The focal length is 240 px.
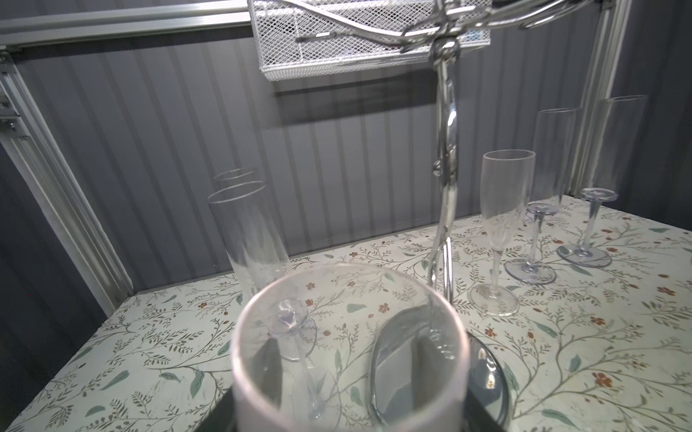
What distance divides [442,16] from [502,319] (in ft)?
1.177

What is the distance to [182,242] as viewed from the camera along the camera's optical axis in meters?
0.559

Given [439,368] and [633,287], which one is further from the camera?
[633,287]

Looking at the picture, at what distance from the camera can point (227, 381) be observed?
0.320m

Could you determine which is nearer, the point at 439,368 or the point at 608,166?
the point at 439,368

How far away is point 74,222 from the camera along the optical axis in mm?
477

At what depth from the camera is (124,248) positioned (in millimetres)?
540

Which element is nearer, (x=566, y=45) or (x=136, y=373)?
(x=136, y=373)

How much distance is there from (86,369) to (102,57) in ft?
1.590

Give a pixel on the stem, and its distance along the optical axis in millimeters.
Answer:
[447, 149], 150 millimeters

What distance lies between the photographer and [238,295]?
479mm

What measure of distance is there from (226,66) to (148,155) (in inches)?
9.12

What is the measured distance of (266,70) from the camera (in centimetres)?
36.6

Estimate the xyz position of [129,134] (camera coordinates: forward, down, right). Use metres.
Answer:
(0.470, -0.149, -0.422)

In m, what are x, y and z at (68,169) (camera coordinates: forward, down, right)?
(0.468, -0.085, -0.539)

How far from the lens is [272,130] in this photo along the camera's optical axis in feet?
1.688

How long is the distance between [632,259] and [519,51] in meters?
0.455

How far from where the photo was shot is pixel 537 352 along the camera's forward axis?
29.5cm
